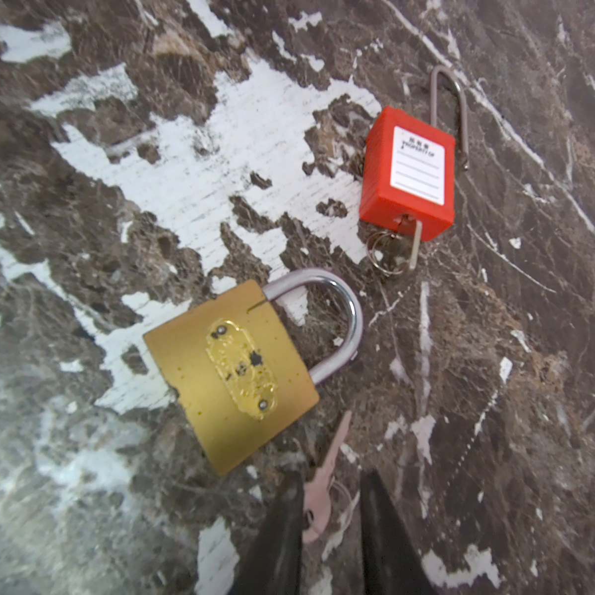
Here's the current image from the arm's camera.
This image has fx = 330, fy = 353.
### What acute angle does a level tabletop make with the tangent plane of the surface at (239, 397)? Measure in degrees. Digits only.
5

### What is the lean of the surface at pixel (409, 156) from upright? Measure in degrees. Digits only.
89

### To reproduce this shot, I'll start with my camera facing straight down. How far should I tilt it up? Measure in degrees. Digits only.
20

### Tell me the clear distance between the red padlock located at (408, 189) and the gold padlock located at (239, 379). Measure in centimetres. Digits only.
3

